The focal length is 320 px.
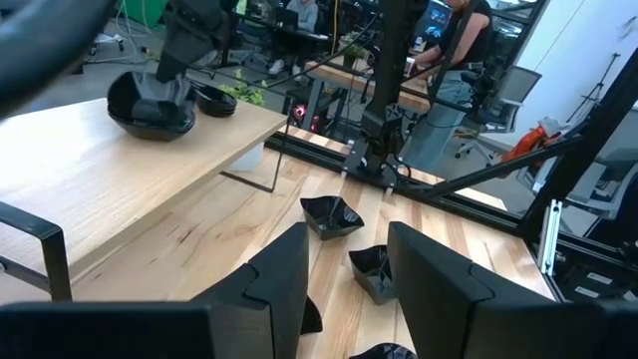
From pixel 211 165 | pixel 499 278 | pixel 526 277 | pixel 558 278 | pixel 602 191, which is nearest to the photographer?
pixel 499 278

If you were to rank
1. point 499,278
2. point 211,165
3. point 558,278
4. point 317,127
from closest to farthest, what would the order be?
point 499,278 → point 211,165 → point 558,278 → point 317,127

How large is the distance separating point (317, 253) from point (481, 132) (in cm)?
330.8

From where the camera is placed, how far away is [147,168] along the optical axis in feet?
0.98

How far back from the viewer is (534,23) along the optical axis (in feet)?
10.23

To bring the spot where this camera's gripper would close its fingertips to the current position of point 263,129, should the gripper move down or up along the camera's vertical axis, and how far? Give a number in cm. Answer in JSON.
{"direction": "up", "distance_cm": 9.5}

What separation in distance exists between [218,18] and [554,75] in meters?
3.85

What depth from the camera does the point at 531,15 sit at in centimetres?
309.6

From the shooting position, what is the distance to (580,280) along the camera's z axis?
684 millimetres

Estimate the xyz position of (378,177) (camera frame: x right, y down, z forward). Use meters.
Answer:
(0.128, -0.013, 0.725)

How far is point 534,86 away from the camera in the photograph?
3.12 metres

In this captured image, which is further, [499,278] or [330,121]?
[330,121]

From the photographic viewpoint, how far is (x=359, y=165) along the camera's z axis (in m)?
0.73

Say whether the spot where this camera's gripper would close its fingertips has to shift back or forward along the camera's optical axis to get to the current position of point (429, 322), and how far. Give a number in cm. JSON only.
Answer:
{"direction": "back", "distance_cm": 3.3}

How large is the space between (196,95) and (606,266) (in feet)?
2.80

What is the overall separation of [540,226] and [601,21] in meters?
3.52

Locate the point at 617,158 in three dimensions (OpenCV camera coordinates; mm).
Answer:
(1717, -144, 1852)

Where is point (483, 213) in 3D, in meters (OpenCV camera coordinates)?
(0.362, 0.069, 0.715)

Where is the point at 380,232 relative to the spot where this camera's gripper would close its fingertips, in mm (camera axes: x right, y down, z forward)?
(96, 70, 470)

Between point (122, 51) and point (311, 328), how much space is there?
4829 mm

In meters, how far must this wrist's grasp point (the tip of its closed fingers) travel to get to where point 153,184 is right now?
0.23

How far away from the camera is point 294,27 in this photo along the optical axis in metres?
3.96

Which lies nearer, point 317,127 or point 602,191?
point 602,191

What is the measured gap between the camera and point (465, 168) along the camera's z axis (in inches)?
126.06

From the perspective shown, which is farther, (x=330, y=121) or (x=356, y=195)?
(x=330, y=121)

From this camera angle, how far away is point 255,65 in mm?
4452

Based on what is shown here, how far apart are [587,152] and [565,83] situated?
133.22 inches
